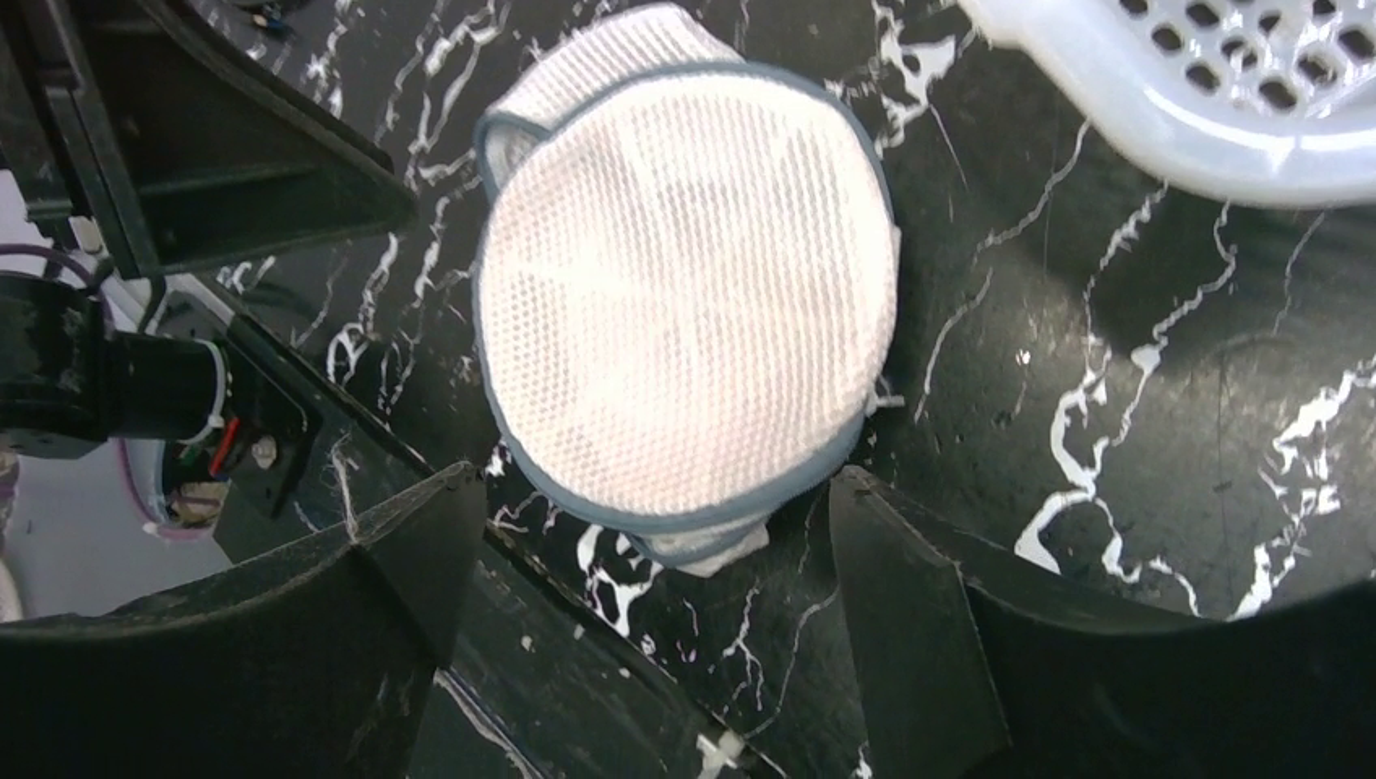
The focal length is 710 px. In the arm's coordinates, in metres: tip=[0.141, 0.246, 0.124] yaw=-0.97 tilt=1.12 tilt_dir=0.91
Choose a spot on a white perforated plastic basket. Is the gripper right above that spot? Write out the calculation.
White perforated plastic basket: pixel (1230, 120)
Where the gripper would land: (776, 486)
Offset right in the image ≈ 0.105 m
Offset up in the image ≈ 0.054 m
Image right, in the arm's axes = (cos(yaw), sin(yaw)) = (cos(-0.97), sin(-0.97)) = (0.565, -0.825)
Image up, in the arm's axes = (-sin(yaw), cos(yaw)) = (0.825, 0.565)
Move = offset right × image right + offset up × image up = 0.105 × (0.565, -0.825) + 0.054 × (0.825, 0.565) = (0.104, -0.056) m
New position = tip + move = (0.141, 0.246) + (0.104, -0.056) = (0.245, 0.190) m
Length of the move = √(0.104² + (-0.056)²) = 0.118 m
Lined up (within 0.02 m)? 0.118 ≥ 0.02, so no
